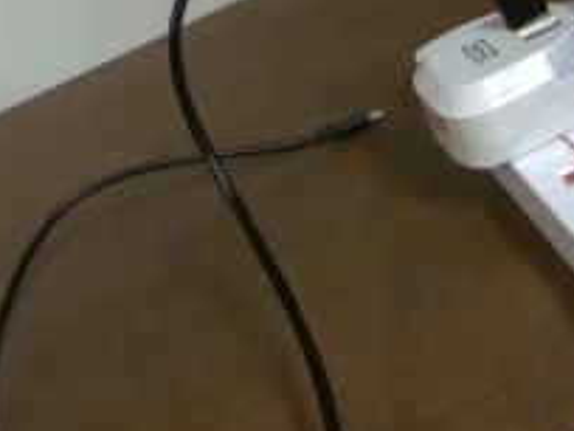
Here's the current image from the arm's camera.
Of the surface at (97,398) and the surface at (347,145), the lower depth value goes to the surface at (97,398).
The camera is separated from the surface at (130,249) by 17.0 inches.
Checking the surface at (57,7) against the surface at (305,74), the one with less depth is the surface at (305,74).
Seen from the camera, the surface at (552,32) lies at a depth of 13.5 inches.
